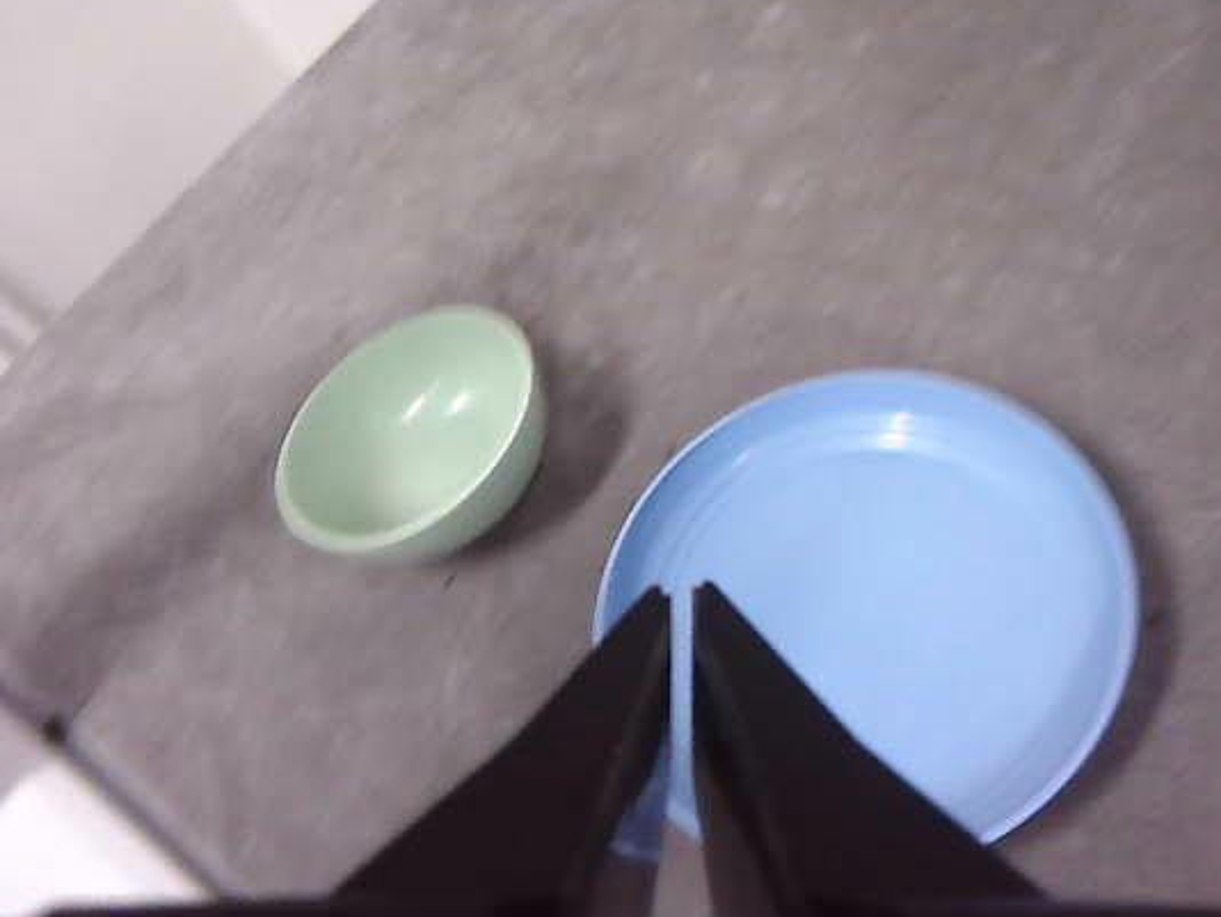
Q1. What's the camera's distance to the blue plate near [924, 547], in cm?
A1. 40.5

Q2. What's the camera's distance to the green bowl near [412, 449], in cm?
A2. 54.2

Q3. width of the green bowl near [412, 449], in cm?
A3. 13.4

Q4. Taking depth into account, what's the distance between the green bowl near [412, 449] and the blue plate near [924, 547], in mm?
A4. 274

